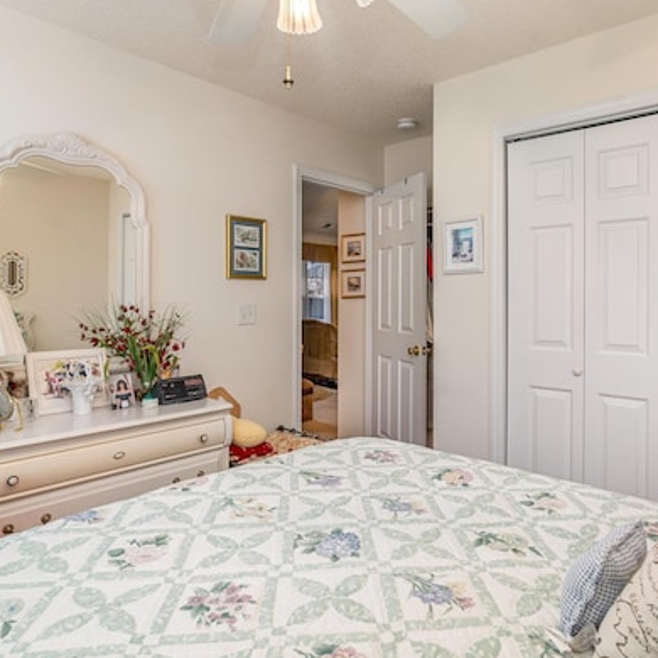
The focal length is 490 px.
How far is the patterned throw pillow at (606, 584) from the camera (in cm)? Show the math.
Opposite edges: (644, 522), (569, 643)
Real size ≈ 23.4 cm
Size in pixels = sqrt((644 - 569)^2 + (643 - 522)^2) = 142 px
Distance = focal length * real size / size in pixels = 490 * 23.4 / 142 = 80.7 cm
